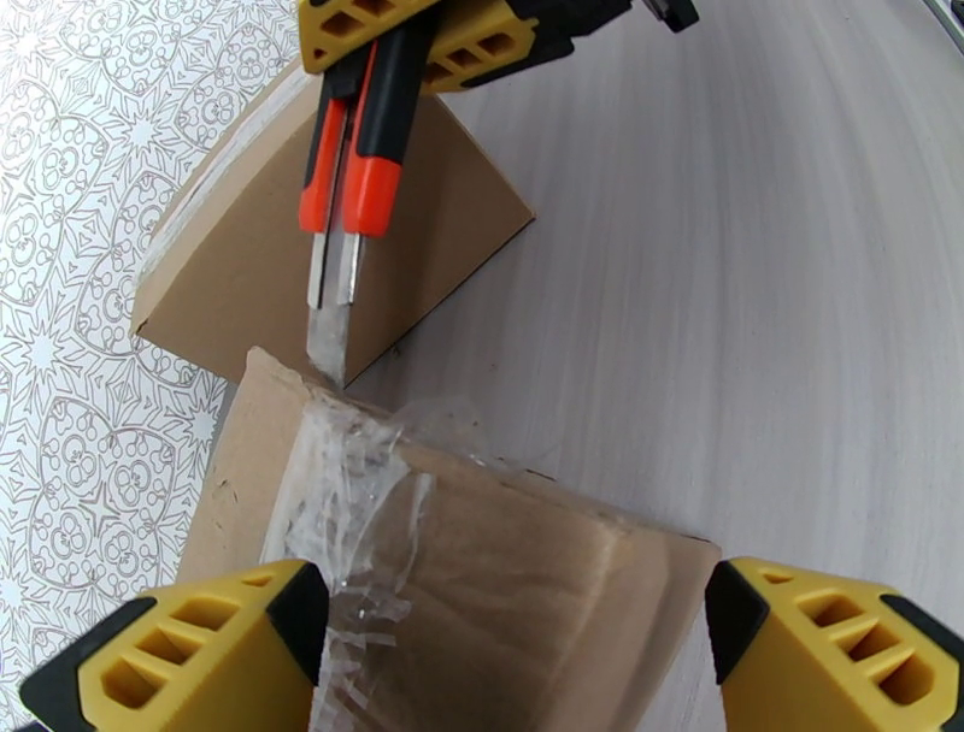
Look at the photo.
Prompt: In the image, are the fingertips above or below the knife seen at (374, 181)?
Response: below

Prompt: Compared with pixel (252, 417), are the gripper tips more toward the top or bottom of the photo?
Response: bottom

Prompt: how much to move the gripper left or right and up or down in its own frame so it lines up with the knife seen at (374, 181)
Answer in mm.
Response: 36 millimetres left, 67 millimetres up

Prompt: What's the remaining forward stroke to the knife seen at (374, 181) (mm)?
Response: 66 millimetres

